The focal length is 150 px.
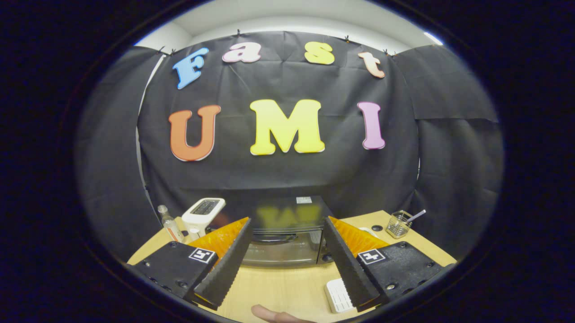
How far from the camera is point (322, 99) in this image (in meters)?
0.66

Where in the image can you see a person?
[274, 315]

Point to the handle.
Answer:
(274, 238)

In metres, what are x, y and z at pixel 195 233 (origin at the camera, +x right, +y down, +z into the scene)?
(-0.309, 0.255, 0.331)

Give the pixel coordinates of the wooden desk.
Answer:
(287, 287)

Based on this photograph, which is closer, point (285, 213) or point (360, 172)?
point (285, 213)

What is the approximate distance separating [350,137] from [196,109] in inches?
31.14

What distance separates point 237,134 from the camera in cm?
61.4

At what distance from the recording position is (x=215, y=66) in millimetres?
546

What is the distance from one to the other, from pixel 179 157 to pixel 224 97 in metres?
0.41

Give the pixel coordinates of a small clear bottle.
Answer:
(170,226)

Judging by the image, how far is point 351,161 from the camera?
2.189ft

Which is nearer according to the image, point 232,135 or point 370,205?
point 232,135

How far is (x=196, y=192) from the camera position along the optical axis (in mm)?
590

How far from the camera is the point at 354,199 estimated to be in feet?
2.28

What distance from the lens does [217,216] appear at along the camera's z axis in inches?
12.79

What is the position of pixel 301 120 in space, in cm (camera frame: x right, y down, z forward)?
(4.5, -23.9, 64.7)

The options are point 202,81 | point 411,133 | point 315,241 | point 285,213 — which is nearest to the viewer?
point 315,241

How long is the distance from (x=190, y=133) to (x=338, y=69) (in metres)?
0.91

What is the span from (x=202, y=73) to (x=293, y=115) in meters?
0.64

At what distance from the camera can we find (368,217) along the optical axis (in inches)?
23.50
